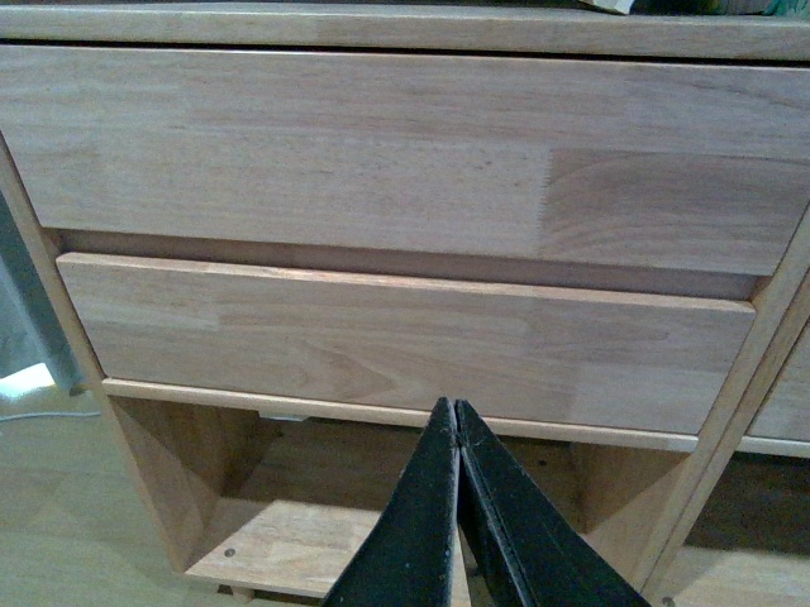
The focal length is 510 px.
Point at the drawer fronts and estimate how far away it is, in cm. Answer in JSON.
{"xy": [381, 342], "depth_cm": 40.9}
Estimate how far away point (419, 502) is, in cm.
7.0
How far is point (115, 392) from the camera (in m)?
0.481
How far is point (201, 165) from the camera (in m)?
0.341
